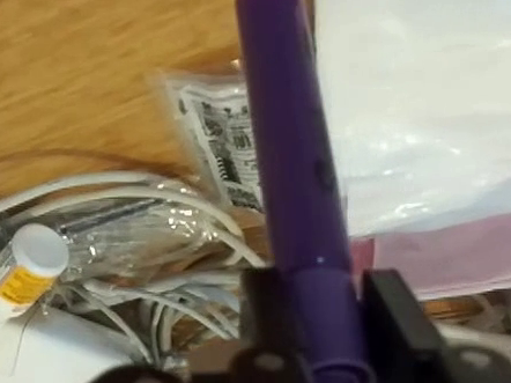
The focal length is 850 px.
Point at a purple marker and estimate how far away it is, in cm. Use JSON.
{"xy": [295, 160], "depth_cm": 17.6}
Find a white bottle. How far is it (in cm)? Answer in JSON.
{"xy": [28, 266], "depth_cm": 34.1}
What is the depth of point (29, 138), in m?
0.33
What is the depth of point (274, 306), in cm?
15.0
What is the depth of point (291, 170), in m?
0.17
